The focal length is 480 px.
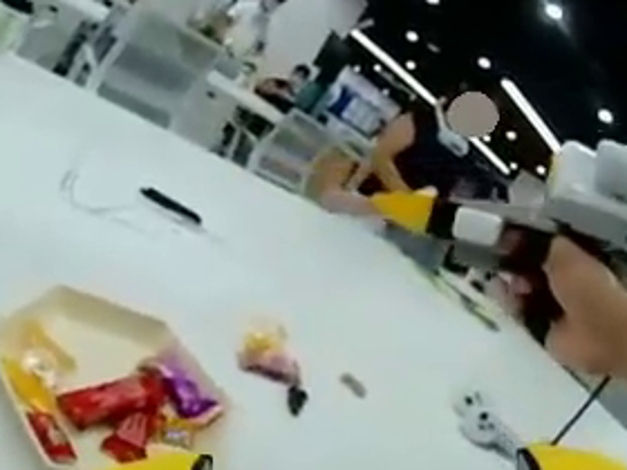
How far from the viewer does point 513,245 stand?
29.2 cm

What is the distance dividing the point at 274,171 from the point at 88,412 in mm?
3031

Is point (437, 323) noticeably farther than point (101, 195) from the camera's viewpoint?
Yes

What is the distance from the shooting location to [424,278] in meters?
1.599

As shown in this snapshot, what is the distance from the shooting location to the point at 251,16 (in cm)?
399.8

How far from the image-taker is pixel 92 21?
2325 millimetres

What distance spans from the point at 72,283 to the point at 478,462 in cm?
60.7

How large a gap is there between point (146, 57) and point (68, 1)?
1.000 meters

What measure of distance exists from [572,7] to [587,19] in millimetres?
169

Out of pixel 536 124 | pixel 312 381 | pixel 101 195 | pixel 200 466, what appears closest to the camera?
pixel 200 466

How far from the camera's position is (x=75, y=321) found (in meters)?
0.396

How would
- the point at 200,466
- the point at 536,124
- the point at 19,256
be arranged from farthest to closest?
the point at 536,124, the point at 19,256, the point at 200,466

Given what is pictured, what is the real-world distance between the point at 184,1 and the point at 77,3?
2.402ft

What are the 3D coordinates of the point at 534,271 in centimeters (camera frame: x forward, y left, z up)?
(29.9, -15.0, -2.6)

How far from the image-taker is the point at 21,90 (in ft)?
2.564

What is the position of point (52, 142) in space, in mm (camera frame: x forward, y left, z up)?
(697, 438, 152)

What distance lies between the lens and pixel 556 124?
4.981m

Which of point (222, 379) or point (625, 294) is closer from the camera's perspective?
point (625, 294)

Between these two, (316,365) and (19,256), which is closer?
(19,256)

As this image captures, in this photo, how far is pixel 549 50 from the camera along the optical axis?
13.390ft

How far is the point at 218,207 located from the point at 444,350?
0.590 m

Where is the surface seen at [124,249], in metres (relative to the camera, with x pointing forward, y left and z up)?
(0.581, 0.245, -0.019)

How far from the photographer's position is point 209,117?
9.727ft
